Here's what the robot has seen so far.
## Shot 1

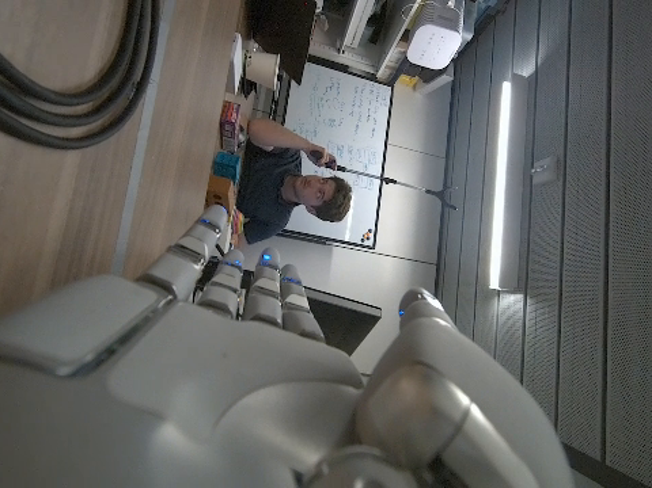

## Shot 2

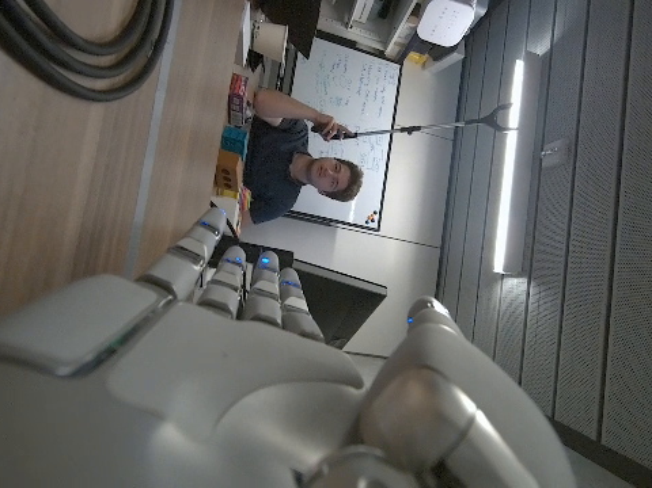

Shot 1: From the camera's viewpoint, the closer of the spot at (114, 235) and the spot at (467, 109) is the spot at (114, 235).
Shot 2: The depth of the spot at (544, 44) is 1.88 m.
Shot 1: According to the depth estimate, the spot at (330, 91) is 2.24 m from the camera.
